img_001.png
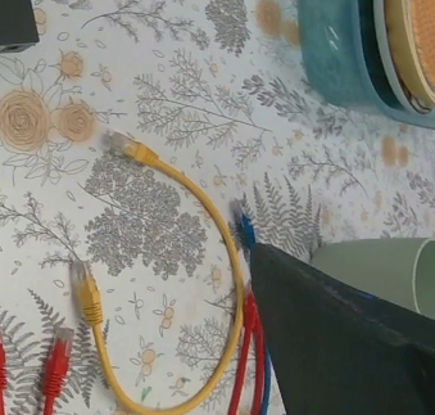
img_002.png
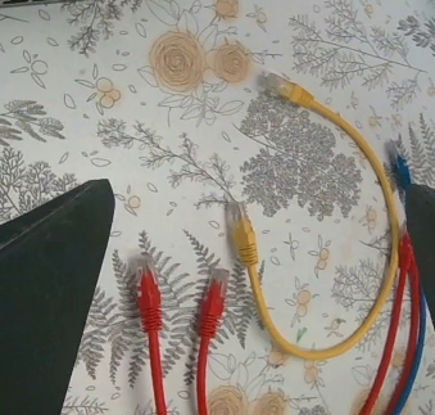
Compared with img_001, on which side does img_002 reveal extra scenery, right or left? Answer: Left.
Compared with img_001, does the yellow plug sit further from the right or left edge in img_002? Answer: Left.
